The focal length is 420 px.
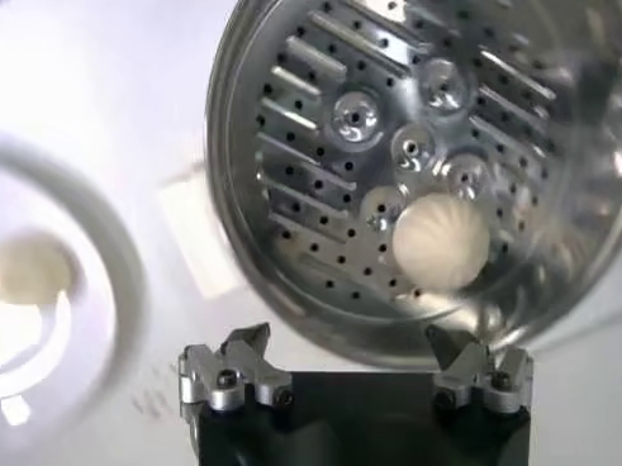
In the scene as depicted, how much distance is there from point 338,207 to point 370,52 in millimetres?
120

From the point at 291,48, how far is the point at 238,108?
59mm

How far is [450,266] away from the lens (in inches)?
12.08

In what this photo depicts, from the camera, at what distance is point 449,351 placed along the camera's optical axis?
184 millimetres

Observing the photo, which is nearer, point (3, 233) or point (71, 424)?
point (3, 233)

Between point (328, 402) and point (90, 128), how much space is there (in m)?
0.40

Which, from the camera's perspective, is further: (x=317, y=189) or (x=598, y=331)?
(x=598, y=331)

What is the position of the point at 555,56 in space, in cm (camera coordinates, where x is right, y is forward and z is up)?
(19.3, 31.6, 13.9)

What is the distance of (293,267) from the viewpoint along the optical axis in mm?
338

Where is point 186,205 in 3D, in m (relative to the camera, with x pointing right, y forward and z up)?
(-0.135, 0.459, 0.030)

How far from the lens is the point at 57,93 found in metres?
0.42

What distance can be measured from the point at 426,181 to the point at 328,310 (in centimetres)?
13.2

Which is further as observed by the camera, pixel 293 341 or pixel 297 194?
pixel 293 341

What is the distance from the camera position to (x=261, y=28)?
0.970ft

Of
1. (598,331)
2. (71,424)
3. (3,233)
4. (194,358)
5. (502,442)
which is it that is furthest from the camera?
(598,331)

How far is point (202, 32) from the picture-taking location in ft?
1.41

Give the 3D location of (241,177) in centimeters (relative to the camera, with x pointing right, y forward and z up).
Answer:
(-5.1, 31.1, 4.1)

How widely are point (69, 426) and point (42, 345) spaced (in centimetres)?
10.3

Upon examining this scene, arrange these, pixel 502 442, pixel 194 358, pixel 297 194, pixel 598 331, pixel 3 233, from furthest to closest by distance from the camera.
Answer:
pixel 598 331
pixel 3 233
pixel 297 194
pixel 194 358
pixel 502 442

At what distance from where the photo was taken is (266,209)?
32.5cm

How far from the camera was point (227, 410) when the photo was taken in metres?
0.14

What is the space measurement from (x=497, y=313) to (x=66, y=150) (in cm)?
43.5

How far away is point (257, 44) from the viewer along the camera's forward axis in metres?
0.30
